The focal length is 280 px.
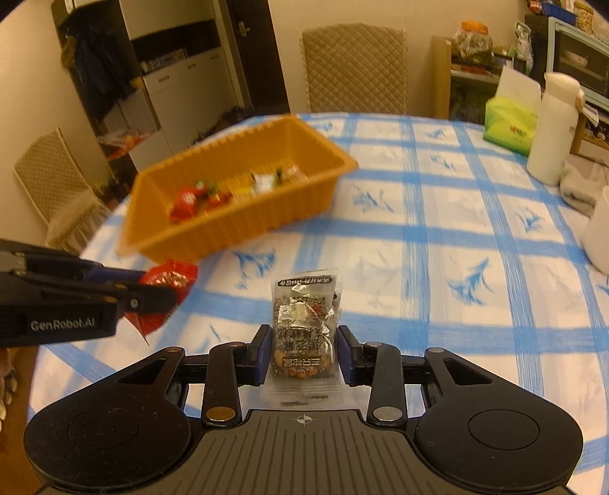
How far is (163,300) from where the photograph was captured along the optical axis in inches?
6.51

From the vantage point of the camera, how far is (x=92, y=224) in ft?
4.395

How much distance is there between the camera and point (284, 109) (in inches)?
108.41

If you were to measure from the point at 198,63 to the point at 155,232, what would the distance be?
265.2 centimetres

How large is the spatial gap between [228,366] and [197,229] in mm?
221

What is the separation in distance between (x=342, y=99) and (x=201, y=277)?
105.0 centimetres

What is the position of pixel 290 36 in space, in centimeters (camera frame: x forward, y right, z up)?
(103.5, -6.2, 107.6)

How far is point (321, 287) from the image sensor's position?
155 mm

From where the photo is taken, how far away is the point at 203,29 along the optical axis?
202.8 cm

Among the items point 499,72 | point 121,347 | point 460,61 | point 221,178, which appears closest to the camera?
point 121,347

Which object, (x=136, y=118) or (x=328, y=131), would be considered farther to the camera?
(x=136, y=118)

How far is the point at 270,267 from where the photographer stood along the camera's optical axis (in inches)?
11.62

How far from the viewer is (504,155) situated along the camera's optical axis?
38.7cm

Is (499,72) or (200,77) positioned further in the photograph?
(200,77)

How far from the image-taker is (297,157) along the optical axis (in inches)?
16.34

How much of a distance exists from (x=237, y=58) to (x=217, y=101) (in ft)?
1.946

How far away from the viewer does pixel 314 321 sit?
0.470ft

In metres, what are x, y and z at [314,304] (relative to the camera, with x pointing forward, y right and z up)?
(0.149, 0.006, -0.022)

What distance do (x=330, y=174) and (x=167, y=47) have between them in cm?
275.6

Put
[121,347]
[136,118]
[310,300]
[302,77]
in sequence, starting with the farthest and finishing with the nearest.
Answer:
[136,118] → [302,77] → [121,347] → [310,300]

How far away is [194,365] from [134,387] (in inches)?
1.02

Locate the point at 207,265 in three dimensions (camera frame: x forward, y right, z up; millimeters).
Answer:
(310, -109, -3)

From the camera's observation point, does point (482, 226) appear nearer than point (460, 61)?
Yes
